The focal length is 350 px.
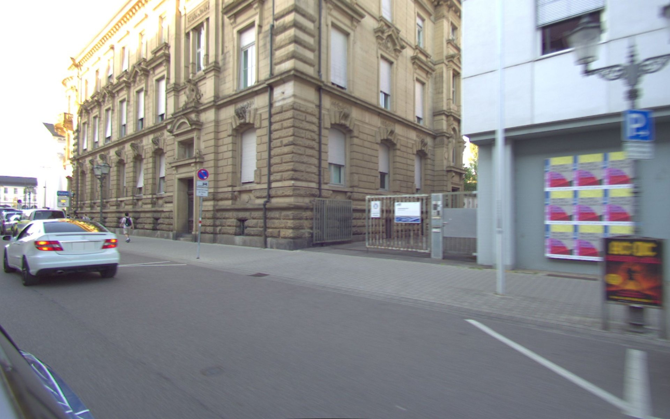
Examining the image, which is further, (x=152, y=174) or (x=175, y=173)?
(x=152, y=174)

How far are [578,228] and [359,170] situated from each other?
11.1 meters

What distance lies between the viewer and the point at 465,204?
10915mm

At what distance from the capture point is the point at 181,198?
21.2m

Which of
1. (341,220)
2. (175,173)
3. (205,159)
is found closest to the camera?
(341,220)

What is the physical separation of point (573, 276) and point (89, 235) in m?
10.7

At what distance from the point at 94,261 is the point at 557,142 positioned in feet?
36.3

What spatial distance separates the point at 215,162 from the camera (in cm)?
1870

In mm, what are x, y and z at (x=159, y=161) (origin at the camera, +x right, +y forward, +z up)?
(-12049, 24627, 3217)

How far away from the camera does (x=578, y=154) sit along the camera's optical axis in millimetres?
8601

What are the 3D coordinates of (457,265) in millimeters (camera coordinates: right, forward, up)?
(3748, 10245, -1625)

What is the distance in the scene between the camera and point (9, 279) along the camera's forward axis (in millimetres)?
8091

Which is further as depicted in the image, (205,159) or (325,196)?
(205,159)

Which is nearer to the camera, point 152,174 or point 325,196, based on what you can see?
point 325,196

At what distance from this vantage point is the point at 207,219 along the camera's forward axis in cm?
1879

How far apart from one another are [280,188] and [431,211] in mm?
6588

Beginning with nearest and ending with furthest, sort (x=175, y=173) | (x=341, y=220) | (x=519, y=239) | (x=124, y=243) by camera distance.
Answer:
(x=124, y=243), (x=519, y=239), (x=341, y=220), (x=175, y=173)

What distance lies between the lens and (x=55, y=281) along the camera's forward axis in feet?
23.0

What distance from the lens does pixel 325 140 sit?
16387 mm

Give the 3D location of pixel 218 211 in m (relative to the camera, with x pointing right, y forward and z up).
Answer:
(-5.96, 18.61, -0.18)

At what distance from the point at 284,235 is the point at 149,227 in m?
13.9

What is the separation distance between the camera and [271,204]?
15.5m

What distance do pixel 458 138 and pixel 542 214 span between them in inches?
763
